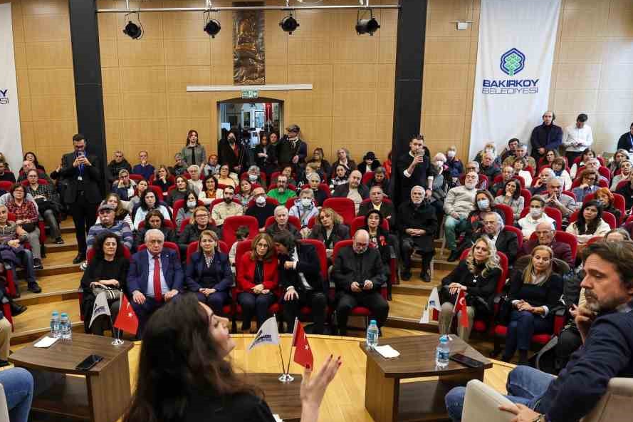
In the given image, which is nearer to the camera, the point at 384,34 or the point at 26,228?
the point at 26,228

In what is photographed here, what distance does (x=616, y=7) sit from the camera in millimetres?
11580

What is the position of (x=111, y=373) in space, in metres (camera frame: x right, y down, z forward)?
(-1.34, 1.06, 3.05)

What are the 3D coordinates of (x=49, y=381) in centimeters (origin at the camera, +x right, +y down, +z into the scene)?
(-197, 125, 338)

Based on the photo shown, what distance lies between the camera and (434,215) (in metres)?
6.74

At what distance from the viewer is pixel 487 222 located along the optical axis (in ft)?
18.4

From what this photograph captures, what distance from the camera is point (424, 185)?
705 cm

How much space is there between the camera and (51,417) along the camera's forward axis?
10.2 feet

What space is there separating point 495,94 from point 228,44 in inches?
221

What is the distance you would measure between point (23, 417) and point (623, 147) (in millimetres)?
11835

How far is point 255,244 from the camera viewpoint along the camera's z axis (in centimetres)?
496

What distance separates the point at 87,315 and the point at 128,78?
715cm

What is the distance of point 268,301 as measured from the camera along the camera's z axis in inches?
194

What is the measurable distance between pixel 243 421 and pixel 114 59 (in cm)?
1057

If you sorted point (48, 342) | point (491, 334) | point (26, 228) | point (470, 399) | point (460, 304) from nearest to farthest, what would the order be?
point (470, 399) → point (48, 342) → point (460, 304) → point (491, 334) → point (26, 228)

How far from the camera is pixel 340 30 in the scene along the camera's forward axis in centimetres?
1088

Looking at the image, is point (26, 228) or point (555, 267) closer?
point (555, 267)

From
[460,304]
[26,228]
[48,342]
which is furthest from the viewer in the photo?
[26,228]

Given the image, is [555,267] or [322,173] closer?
[555,267]

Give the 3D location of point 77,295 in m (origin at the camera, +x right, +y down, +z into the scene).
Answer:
(-2.86, 1.01, 5.60)

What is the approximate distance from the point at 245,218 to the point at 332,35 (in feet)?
20.9

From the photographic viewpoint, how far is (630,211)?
24.1 ft

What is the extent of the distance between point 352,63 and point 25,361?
9328mm
